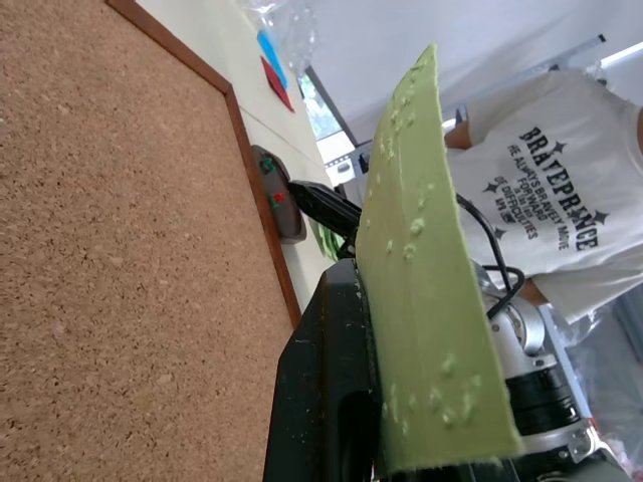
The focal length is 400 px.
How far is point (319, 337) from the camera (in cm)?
6.9
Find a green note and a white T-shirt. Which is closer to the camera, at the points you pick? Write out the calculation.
Green note: at (426, 280), depth ~ 5.9 cm
White T-shirt: at (543, 202), depth ~ 75.8 cm
Compare the depths: 5.9 < 75.8
Closer: green note
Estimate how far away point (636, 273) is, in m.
0.819
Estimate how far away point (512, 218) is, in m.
0.765
